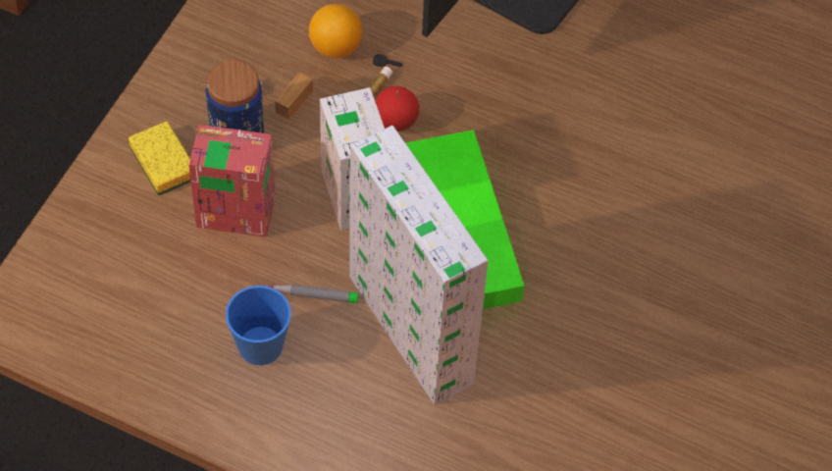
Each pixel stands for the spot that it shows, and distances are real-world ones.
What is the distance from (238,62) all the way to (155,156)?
6.75 inches

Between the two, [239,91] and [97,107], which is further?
[97,107]

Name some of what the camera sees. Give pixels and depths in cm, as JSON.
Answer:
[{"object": "jar", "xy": [234, 97], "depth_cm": 252.8}, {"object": "block", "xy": [293, 95], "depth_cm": 265.9}]

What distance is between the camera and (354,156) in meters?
2.29

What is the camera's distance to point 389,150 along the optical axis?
7.497 feet

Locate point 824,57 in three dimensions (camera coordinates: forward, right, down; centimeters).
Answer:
(275.6, 57.2, -24.9)

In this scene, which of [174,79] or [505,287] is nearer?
[505,287]

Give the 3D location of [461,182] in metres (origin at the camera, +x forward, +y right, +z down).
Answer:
(2.577, 0.060, -0.070)

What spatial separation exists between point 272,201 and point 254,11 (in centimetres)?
33.5

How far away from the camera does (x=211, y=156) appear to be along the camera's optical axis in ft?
8.06

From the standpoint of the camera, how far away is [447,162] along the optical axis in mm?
2592

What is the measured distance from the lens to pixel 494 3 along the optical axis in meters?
2.78

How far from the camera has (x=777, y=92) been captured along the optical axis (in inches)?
107.10

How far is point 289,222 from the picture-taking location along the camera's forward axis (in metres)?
2.58

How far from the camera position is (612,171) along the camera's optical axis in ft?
8.67

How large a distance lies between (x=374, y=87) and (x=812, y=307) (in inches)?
25.89

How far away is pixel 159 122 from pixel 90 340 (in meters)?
0.34
